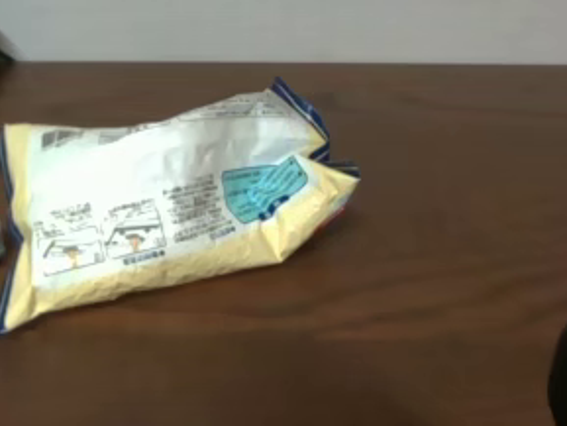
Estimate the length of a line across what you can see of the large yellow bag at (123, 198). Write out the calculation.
True size: about 18.0 cm
Edge pixels: (10, 228), (328, 146)
Size in the image = sqrt((328 - 10)^2 + (228 - 146)^2) = 328 px
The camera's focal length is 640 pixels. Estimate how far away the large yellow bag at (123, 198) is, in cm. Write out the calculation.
Depth = focal length * true size / size in the image = 640 * 18.0 / 328 = 35.1 cm
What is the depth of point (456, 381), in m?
0.289
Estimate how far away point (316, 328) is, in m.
0.318
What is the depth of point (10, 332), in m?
0.317
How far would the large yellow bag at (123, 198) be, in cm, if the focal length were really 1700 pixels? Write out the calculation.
Depth = focal length * true size / size in the image = 1700 * 18.0 / 328 = 93.3 cm
